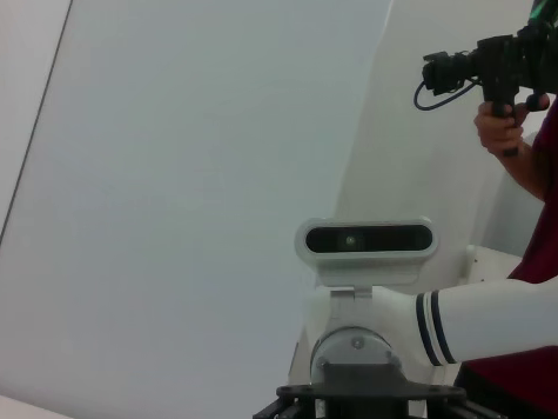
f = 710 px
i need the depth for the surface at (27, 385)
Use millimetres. 901 mm
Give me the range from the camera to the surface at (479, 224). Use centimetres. 205.6 cm
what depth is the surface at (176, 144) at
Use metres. 0.921 m
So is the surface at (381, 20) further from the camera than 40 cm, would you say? Yes
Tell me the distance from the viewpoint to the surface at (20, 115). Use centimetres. 87.9 cm
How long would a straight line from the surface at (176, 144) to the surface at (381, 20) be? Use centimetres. 31.3 cm
